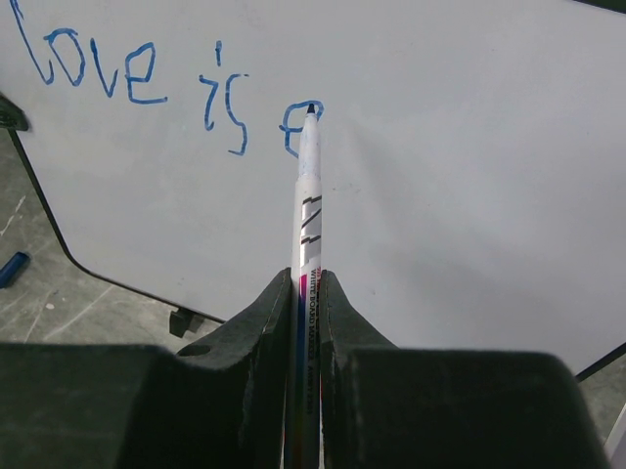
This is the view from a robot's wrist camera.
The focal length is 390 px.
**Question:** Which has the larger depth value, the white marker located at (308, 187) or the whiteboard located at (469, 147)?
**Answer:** The whiteboard is farther.

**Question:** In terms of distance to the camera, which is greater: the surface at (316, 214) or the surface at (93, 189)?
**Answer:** The surface at (93, 189) is farther.

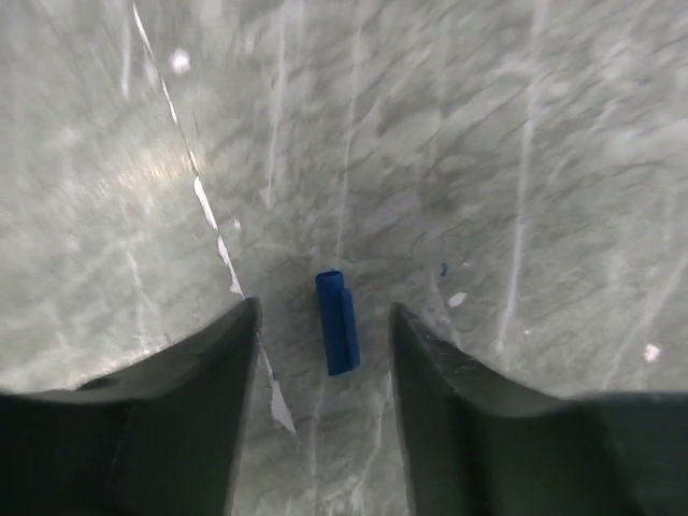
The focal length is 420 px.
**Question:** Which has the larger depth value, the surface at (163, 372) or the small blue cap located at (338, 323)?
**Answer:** The small blue cap located at (338, 323) is farther.

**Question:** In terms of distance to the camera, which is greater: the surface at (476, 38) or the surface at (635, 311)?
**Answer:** The surface at (635, 311) is farther.

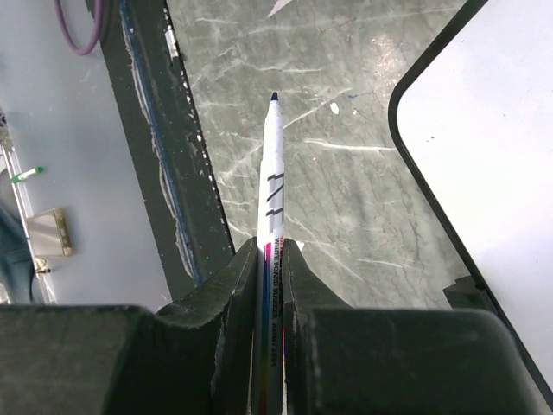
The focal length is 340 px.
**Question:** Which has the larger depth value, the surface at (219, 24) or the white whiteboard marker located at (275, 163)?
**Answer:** The surface at (219, 24) is farther.

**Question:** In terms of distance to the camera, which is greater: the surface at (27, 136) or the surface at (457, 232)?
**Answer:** The surface at (27, 136) is farther.

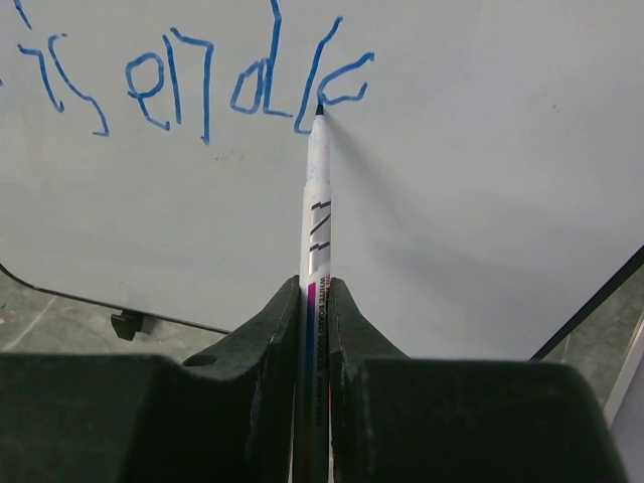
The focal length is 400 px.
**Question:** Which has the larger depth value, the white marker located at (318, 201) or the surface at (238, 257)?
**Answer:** The surface at (238, 257) is farther.

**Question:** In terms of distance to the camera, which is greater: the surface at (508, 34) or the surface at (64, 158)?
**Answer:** The surface at (64, 158) is farther.

